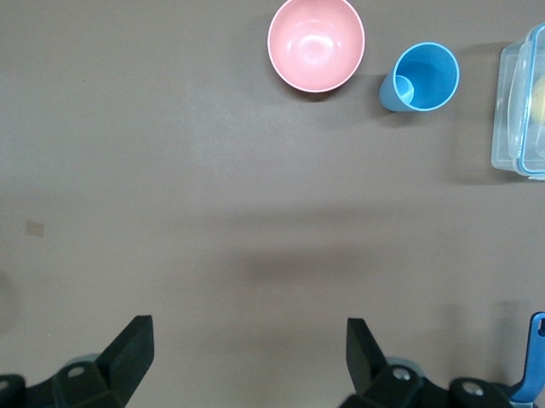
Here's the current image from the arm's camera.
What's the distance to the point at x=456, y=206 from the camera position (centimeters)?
Around 54.0cm.

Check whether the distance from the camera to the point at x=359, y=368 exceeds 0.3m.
No.

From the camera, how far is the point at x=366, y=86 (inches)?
Around 20.4in.

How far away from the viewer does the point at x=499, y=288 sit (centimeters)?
Around 55.8cm.

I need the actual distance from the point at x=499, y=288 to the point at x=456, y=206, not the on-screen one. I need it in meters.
Around 0.164m.

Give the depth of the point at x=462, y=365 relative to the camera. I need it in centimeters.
Around 57.7cm.

